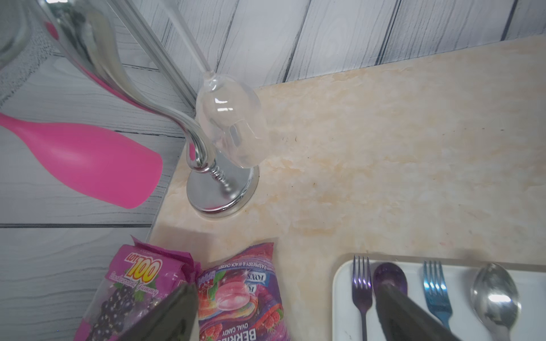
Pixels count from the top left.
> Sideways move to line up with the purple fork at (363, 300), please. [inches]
right 4.0
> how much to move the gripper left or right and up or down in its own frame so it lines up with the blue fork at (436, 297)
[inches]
right 7.1, down 4.8
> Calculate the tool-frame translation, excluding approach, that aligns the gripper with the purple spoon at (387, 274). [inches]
right 5.1, down 4.3
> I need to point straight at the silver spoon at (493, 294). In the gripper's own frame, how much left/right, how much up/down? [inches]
right 8.7, down 3.8
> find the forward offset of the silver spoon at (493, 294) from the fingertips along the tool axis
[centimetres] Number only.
6.1
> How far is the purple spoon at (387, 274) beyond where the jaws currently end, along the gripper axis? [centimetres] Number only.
9.4
